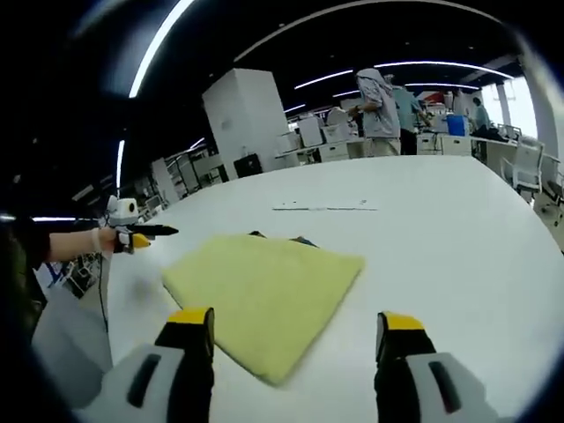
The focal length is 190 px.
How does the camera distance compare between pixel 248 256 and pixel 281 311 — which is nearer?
pixel 281 311

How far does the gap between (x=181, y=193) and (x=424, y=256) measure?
20.836 ft

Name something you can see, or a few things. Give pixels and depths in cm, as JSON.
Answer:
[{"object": "thin white strip", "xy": [326, 208], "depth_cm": 43.2}, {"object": "garment", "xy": [264, 287], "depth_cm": 24.3}, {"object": "white pillar", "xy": [247, 115], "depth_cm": 243.8}]

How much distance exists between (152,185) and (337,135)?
5411 millimetres

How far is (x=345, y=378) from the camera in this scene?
0.111 m

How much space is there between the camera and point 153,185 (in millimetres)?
4470

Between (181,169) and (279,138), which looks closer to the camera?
(279,138)

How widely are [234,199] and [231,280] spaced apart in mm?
590

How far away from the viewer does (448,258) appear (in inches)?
7.09

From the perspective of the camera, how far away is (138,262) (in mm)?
482

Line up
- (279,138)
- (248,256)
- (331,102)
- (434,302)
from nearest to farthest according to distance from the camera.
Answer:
(434,302)
(248,256)
(279,138)
(331,102)

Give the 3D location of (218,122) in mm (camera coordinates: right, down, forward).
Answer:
(-1303, -1816, 2737)

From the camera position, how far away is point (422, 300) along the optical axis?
0.497 feet

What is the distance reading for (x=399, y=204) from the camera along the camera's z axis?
348mm

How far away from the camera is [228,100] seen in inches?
95.59

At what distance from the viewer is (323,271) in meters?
0.239

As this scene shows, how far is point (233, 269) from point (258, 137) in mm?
2781

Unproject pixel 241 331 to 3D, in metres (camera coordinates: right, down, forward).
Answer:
(-0.059, 0.124, 0.184)
